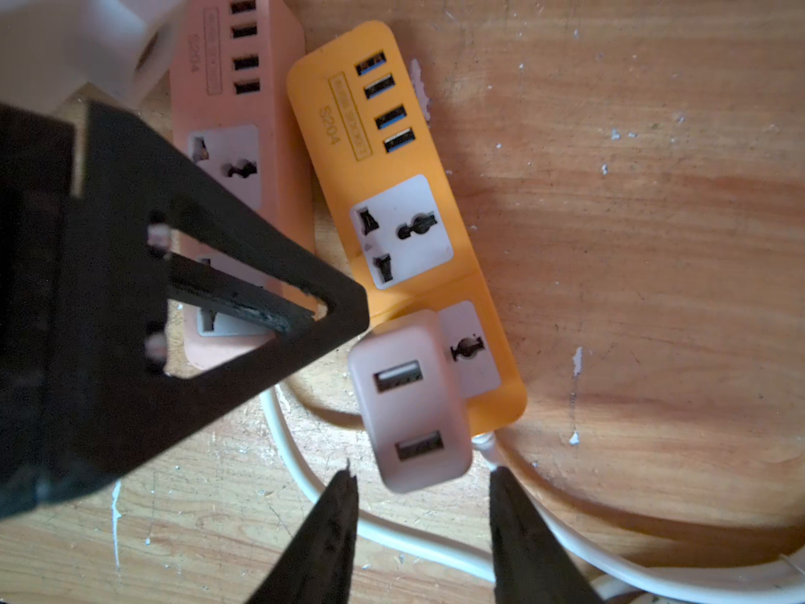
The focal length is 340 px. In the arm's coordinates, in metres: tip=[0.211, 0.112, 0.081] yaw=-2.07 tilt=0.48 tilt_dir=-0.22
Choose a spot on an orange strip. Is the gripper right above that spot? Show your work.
Orange strip: pixel (330, 172)
Where the gripper would land: (429, 468)
Offset right in the image ≈ -0.045 m
Offset up in the image ≈ 0.096 m
Image right, in the arm's axes = (cos(yaw), sin(yaw)) = (cos(-2.07), sin(-2.07)) = (-0.479, -0.878)
Image up, in the arm's axes = (-sin(yaw), cos(yaw)) = (0.878, -0.479)
Move = offset right · image right + offset up · image up = -0.045 · (-0.479, -0.878) + 0.096 · (0.878, -0.479) = (0.106, -0.006) m
New position = tip + move = (0.211, 0.112) + (0.106, -0.006) = (0.317, 0.106) m
Length of the move = √(0.106² + (-0.006)²) = 0.106 m
Lined up (within 0.02 m)? 0.106 ≥ 0.02, so no
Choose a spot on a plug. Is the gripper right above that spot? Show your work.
Plug: pixel (412, 402)
Where the gripper would land: (429, 468)
Offset right in the image ≈ -0.006 m
Offset up in the image ≈ 0.019 m
Image right, in the arm's axes = (cos(yaw), sin(yaw)) = (cos(-2.07), sin(-2.07)) = (-0.479, -0.878)
Image up, in the arm's axes = (-sin(yaw), cos(yaw)) = (0.878, -0.479)
Move = offset right · image right + offset up · image up = -0.006 · (-0.479, -0.878) + 0.019 · (0.878, -0.479) = (0.020, -0.004) m
New position = tip + move = (0.211, 0.112) + (0.020, -0.004) = (0.231, 0.108) m
Length of the move = √(0.020² + (-0.004)²) = 0.02040 m
Lined up (within 0.02 m)? 0.02040 ≥ 0.02, so no
